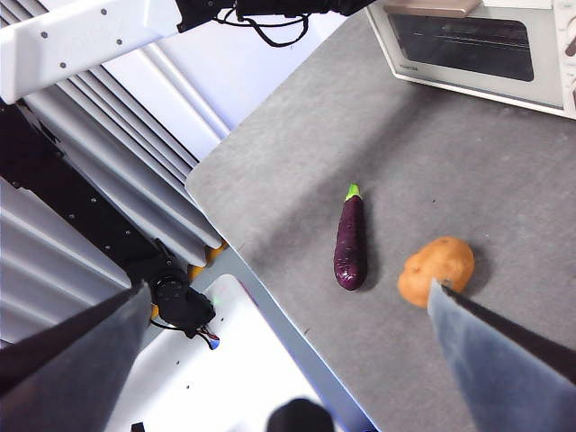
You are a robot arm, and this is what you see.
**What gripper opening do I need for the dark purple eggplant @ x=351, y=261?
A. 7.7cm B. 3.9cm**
B

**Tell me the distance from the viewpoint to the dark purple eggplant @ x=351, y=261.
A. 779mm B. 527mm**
B

